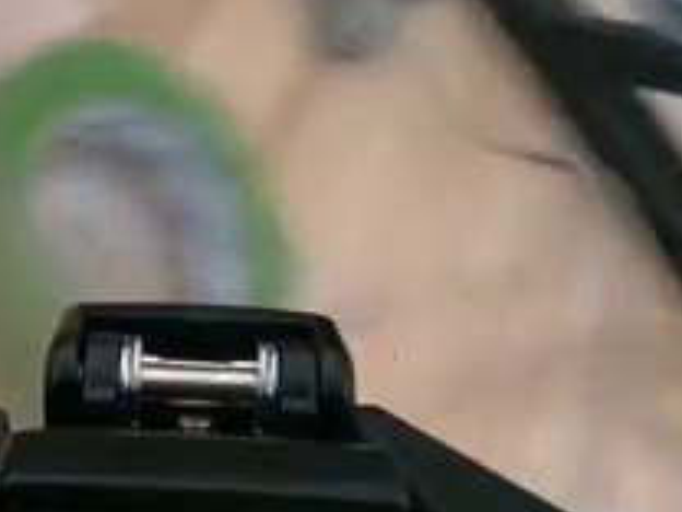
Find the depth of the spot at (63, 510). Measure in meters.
0.082
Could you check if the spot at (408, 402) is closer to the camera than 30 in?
yes
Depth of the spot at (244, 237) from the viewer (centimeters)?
35.7
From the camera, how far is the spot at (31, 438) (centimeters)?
8.9
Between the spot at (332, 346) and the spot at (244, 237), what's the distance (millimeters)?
252
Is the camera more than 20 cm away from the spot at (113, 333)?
no
